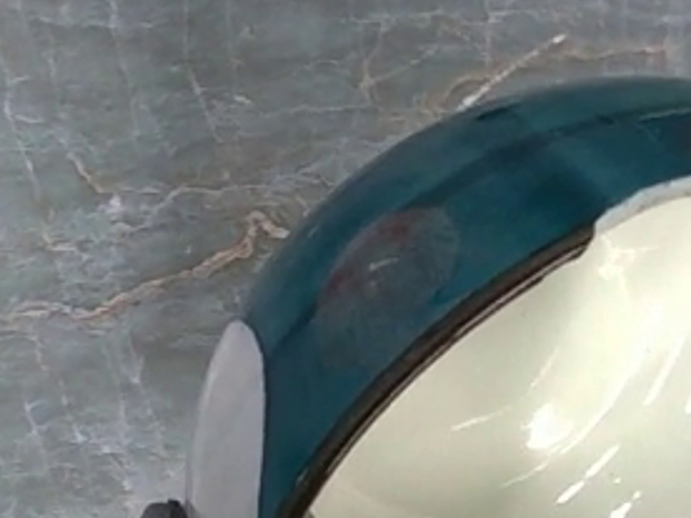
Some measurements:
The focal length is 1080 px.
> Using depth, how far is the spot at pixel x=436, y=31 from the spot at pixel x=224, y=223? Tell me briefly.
6.9 centimetres or so.
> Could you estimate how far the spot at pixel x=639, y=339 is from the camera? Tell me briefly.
It's roughly 16.5 centimetres from the lens.
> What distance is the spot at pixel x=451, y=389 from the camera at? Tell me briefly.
The depth is 15.9 centimetres.
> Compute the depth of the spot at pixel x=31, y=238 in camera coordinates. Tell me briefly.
It's about 25.0 centimetres away.
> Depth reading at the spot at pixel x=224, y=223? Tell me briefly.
Depth: 26.2 centimetres.
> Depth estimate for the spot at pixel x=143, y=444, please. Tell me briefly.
Close to 26.2 centimetres.
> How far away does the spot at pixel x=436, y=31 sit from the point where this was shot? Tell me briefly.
About 27.2 centimetres.
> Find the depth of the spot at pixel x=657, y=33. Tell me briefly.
Roughly 28.8 centimetres from the viewpoint.
